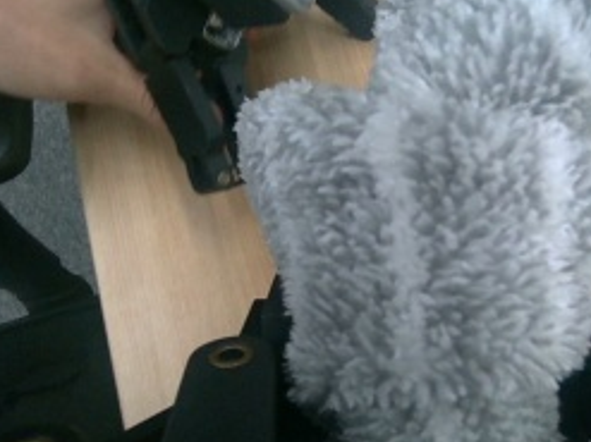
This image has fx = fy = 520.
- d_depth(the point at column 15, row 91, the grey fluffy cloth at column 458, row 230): 6.5 in
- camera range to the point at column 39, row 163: 39.8 in
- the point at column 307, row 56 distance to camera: 11.7 in
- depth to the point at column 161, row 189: 11.2 in
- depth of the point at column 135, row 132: 11.7 in
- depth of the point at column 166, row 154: 11.4 in
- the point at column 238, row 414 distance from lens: 2.5 in
